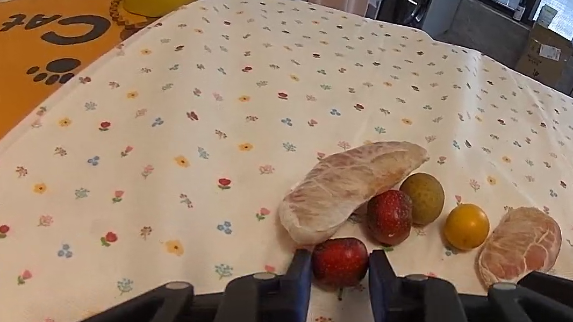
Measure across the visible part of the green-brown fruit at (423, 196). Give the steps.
Actual span ≈ 2.7 cm
Edges: (415, 173), (433, 221)
Apparent span = √((433 - 415)² + (221 - 173)²) = 51 px
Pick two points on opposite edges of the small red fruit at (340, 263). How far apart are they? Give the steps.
Actual span ≈ 2.1 cm
Edges: (336, 238), (344, 288)
Apparent span = √((344 - 336)² + (288 - 238)²) = 51 px
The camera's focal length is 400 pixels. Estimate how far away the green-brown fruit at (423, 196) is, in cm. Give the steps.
Depth = focal length · actual span / apparent span = 400 · 2.7 / 51 = 21.2 cm
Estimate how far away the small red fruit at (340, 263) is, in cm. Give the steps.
Depth = focal length · actual span / apparent span = 400 · 2.1 / 51 = 16.5 cm
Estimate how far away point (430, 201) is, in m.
0.203
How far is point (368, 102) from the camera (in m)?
0.295
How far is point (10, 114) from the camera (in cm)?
19.1
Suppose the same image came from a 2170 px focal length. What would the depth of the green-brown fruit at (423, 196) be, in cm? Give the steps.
Depth = focal length · actual span / apparent span = 2170 · 2.7 / 51 = 114.9 cm
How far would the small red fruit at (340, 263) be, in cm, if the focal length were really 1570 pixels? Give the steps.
Depth = focal length · actual span / apparent span = 1570 · 2.1 / 51 = 64.6 cm
